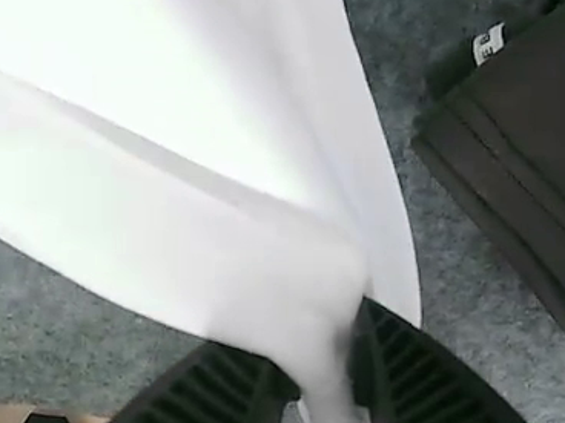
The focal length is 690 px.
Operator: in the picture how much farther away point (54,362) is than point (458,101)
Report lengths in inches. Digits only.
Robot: 2.8
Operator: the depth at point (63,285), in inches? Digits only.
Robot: 10.1
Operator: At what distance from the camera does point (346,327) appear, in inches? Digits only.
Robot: 5.1
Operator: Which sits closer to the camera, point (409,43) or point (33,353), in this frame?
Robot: point (409,43)
